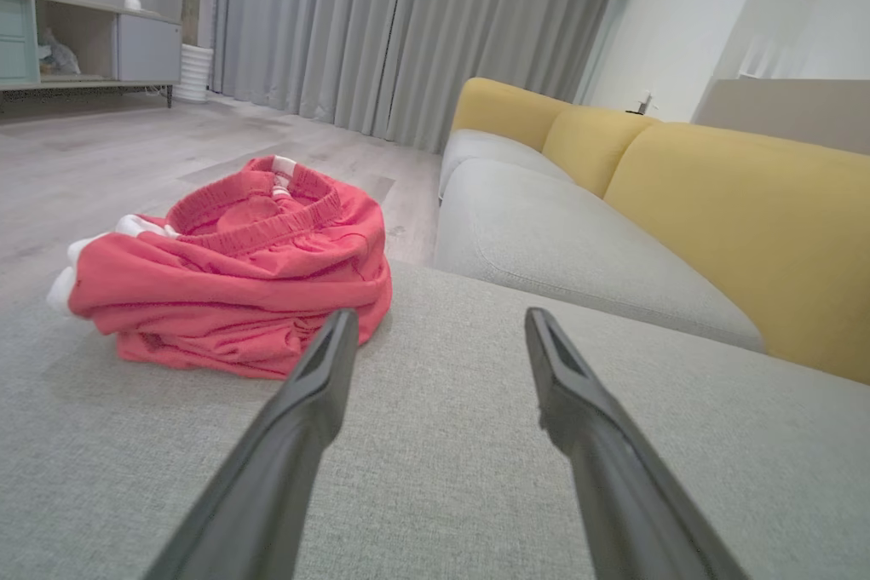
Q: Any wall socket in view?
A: no
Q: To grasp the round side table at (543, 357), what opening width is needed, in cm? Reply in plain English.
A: I'd need a view that shows the round side table, and this one doesn't.
